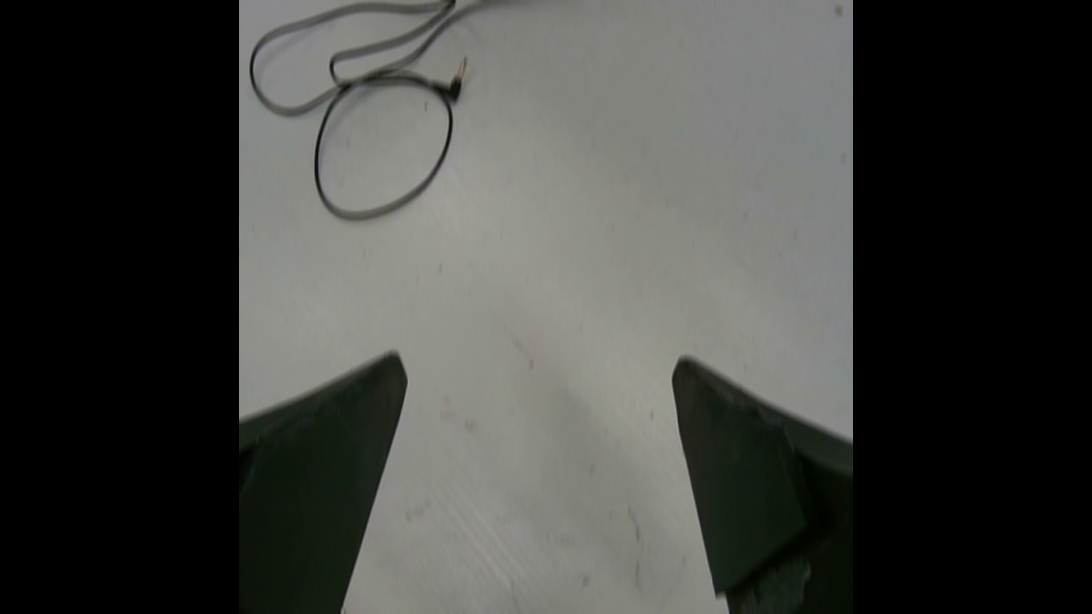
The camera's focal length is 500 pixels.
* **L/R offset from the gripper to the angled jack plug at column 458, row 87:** left 6.6 cm
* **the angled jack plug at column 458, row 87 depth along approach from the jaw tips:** 26.2 cm
